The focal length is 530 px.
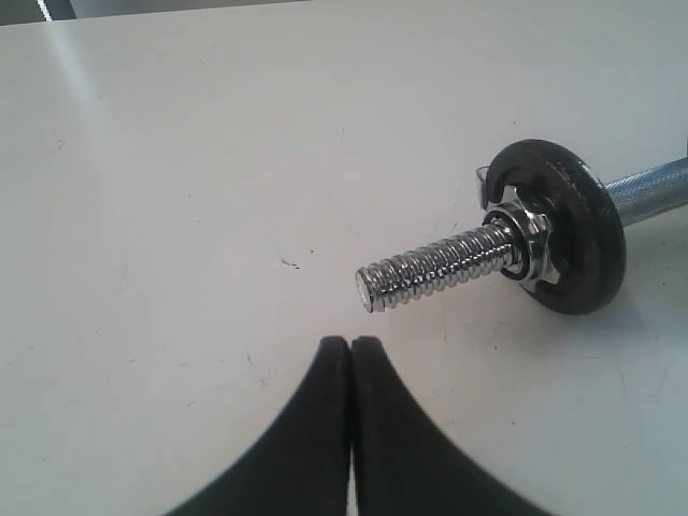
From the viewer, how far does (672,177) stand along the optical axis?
0.270 meters

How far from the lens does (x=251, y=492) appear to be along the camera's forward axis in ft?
0.207

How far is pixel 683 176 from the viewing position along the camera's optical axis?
10.67 inches

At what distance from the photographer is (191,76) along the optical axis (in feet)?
1.723

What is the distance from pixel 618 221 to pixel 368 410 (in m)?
0.181

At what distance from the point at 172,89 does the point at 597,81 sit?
0.388 meters

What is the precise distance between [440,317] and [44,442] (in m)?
0.193

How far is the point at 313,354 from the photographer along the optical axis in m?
0.263

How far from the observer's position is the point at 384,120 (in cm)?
43.9

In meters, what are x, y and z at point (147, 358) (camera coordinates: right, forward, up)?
(-0.097, 0.265, -0.062)

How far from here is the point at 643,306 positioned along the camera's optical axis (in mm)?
278

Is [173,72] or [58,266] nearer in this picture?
[58,266]

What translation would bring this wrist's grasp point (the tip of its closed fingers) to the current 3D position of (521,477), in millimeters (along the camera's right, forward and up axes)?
(70, 94, -66)

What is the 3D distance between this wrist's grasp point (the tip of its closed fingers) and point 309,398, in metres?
0.032

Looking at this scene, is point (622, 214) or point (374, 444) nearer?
point (374, 444)

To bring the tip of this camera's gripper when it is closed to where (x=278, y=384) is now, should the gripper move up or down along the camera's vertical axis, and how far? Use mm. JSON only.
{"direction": "down", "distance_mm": 39}

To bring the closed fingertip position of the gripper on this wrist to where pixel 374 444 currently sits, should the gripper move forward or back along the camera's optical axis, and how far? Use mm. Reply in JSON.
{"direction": "back", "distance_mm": 44}

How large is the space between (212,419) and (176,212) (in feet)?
0.533

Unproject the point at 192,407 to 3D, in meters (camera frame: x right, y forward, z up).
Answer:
(-0.068, 0.243, -0.079)

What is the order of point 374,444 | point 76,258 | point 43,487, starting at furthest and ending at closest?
point 76,258 > point 43,487 > point 374,444

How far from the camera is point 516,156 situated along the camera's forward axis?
25.7cm

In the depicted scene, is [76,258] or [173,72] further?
[173,72]

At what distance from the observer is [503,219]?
0.252m

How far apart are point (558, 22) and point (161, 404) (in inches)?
22.10

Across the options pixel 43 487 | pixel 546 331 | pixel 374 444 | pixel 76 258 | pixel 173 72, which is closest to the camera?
pixel 374 444

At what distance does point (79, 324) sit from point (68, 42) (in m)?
0.459

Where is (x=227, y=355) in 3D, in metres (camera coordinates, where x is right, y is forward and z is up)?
(-0.057, 0.265, -0.061)
